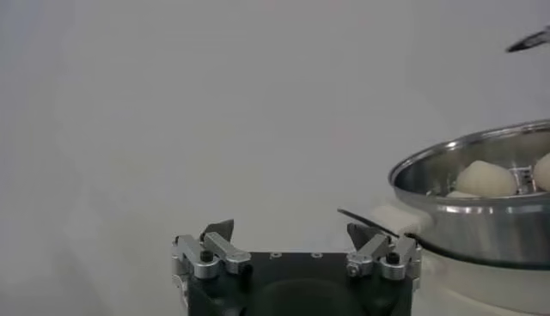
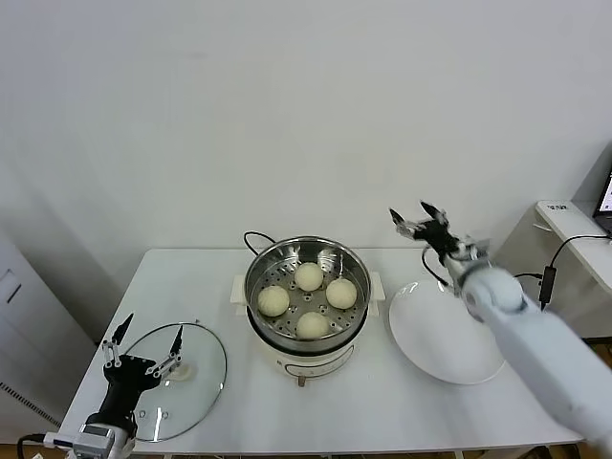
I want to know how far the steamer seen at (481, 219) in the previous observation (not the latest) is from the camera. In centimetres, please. 27.8cm.
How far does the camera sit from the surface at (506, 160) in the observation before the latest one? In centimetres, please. 46.3cm.
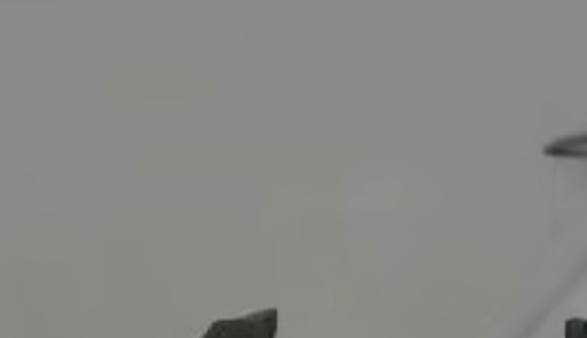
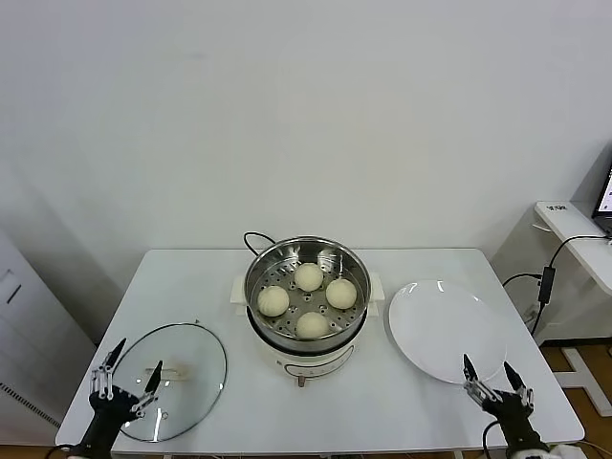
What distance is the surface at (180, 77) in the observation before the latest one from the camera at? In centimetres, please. 64.3cm.
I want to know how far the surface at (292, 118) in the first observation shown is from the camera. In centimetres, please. 62.6cm.
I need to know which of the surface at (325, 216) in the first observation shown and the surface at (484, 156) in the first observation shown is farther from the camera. The surface at (325, 216) in the first observation shown.
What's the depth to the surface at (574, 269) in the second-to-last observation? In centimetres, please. 66.1cm.
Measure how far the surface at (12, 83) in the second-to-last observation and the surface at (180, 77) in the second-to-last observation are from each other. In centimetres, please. 13.9cm.
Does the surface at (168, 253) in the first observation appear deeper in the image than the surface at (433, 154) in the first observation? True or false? True.
